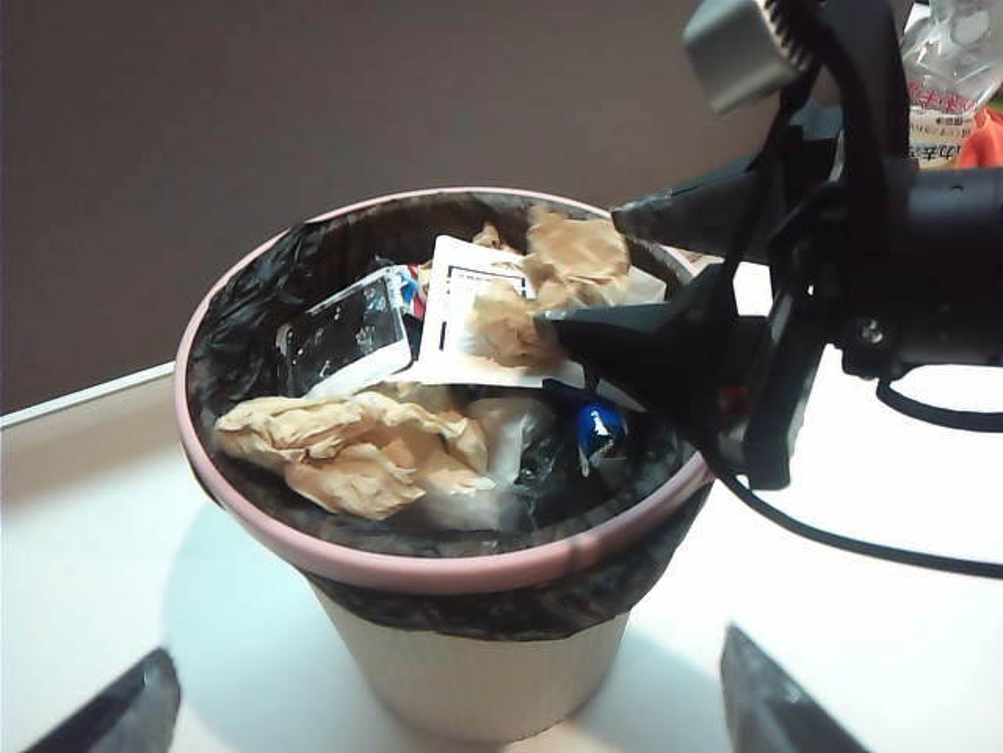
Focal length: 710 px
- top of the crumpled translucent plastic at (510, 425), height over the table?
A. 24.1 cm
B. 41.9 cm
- A
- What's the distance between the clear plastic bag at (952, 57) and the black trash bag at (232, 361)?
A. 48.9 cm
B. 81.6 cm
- B
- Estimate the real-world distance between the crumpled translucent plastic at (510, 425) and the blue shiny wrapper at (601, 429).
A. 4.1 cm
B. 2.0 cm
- A
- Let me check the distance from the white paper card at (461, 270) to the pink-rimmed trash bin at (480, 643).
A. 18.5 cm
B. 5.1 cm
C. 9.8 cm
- A
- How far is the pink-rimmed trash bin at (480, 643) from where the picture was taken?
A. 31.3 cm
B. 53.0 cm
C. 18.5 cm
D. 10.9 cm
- A
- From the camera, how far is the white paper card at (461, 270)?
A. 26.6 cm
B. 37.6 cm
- B
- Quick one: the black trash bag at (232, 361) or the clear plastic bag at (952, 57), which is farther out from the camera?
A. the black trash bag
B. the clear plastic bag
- B
